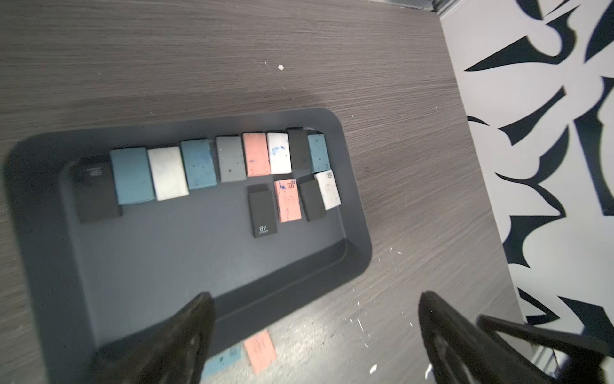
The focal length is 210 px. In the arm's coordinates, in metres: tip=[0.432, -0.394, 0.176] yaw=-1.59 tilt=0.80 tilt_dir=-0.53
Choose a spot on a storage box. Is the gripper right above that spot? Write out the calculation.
Storage box: at (166, 253)
Spot straight below the gripper: (249, 263)
Gap right in the picture ≈ -0.075 m
Gap up in the picture ≈ 0.013 m
Picture right, in the arm's axes = (cos(yaw), sin(yaw)) = (cos(-1.59), sin(-1.59)) = (-0.019, -1.000)
Picture up, in the arm's axes = (-sin(yaw), cos(yaw)) = (1.000, -0.019)
Move = gap right × picture right + gap up × picture up = -0.075 × (-0.019, -1.000) + 0.013 × (1.000, -0.019) = (0.014, 0.075) m
New position = tip + move = (0.432, -0.394) + (0.014, 0.075) = (0.446, -0.319) m
Distance to move = √(0.014² + 0.075²) = 0.076 m
Lined up (within 0.02 m)? 0.076 ≥ 0.02, so no
